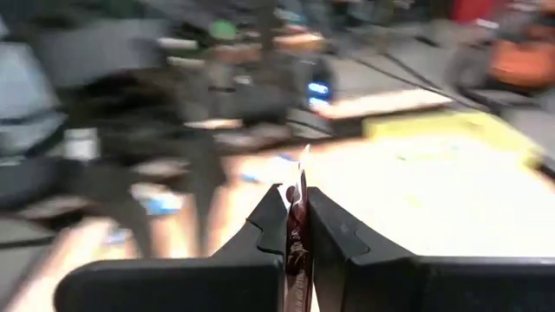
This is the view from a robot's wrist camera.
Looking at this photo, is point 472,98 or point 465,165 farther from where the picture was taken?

It would be point 472,98.

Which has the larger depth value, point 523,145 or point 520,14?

Point 520,14 is farther.

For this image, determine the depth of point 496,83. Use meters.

2.45 m or so.

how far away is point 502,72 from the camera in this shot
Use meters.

2.34 m, roughly.

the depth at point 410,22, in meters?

Point 410,22 sits about 3.95 m away.

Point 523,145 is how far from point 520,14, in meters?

The distance is about 3.09 m.

